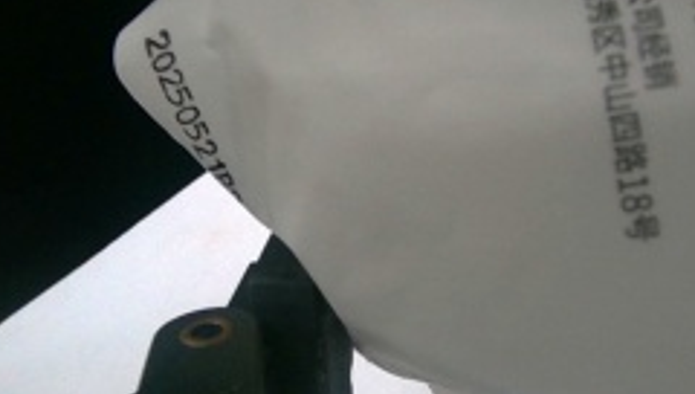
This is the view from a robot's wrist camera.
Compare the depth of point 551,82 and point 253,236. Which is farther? point 253,236
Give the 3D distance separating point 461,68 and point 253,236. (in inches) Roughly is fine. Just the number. 13
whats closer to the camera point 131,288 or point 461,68 point 461,68
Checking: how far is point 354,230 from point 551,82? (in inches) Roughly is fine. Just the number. 1
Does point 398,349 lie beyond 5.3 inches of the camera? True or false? false
